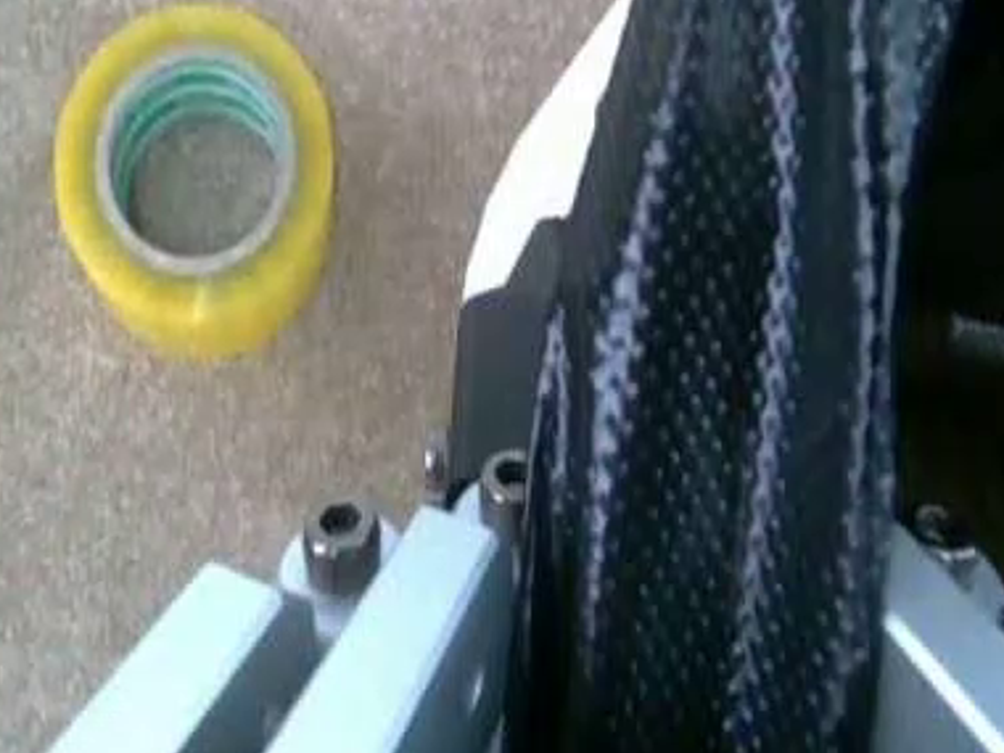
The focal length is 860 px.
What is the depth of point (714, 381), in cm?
7.7
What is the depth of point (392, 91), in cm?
46.2
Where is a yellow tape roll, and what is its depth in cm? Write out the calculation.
Position in the image: (183, 62)
Endpoints: (56, 182), (331, 182)
Span in pixels = 331 - 56 = 275 px
True span ≈ 11.8 cm
Distance = focal length × true span / span in pixels = 860 × 11.8 / 275 = 36.9 cm
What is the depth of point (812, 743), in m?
0.08
